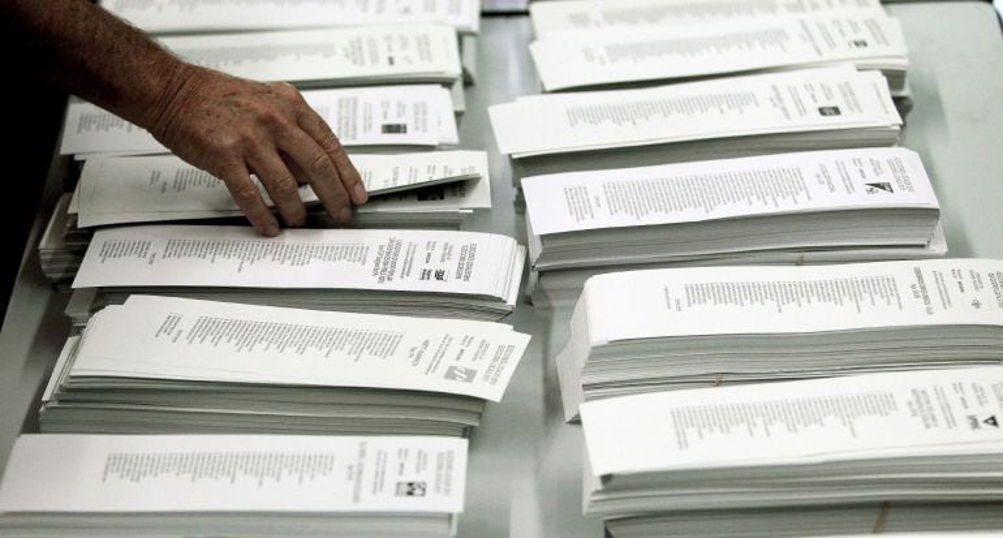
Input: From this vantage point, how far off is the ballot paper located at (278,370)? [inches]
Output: 44.8 inches
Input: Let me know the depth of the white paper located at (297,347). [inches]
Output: 45.5 inches
